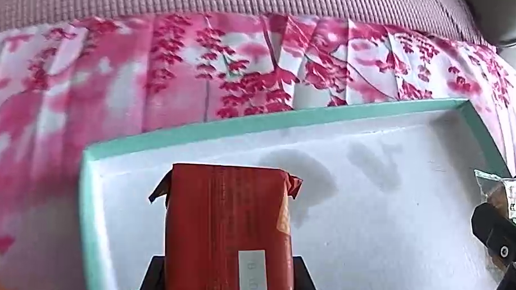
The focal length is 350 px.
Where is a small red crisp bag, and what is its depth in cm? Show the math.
Location: (230, 267)
Edge pixels: (165, 267), (292, 269)
Span in pixels = sqrt((292 - 165)^2 + (269 - 267)^2) = 127 px
True span: about 3.9 cm
Depth = focal length * true span / span in pixels = 350 * 3.9 / 127 = 10.7 cm
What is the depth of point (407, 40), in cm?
29.8
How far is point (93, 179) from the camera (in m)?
0.172
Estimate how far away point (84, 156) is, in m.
0.165
